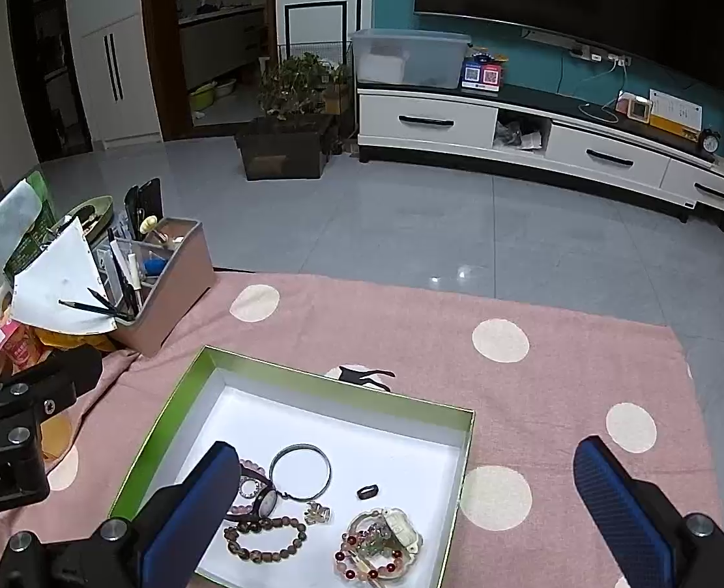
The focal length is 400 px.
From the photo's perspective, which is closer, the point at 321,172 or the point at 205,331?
the point at 205,331

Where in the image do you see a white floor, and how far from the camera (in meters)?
(415, 480), 0.346 meters

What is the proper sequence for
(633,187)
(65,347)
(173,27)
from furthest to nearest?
(173,27)
(633,187)
(65,347)

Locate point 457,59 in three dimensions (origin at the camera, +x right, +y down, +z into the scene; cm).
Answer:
(35.9, -97.1, 141.0)

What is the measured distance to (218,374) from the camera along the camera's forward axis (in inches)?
16.28

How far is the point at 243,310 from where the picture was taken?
1.715ft

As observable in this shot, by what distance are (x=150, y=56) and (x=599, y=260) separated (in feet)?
8.76

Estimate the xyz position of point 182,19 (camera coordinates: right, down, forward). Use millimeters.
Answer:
(-1352, -1995, 2183)

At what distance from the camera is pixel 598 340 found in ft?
1.50

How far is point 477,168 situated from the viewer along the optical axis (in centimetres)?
174.1

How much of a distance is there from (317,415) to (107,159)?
2.83 meters

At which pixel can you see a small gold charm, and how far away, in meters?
(318,514), 0.324 meters

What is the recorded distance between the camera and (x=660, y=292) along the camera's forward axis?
1159 millimetres

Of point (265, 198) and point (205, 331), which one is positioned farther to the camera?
point (265, 198)

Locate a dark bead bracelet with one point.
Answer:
(264, 538)

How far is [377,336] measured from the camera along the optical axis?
1.584 ft

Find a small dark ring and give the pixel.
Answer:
(367, 491)

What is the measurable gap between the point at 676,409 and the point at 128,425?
672 millimetres

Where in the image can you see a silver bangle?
[300, 471]

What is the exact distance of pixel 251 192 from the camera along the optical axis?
1.68 m

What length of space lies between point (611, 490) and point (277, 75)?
6.529 feet

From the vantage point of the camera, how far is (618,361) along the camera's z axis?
43.4cm
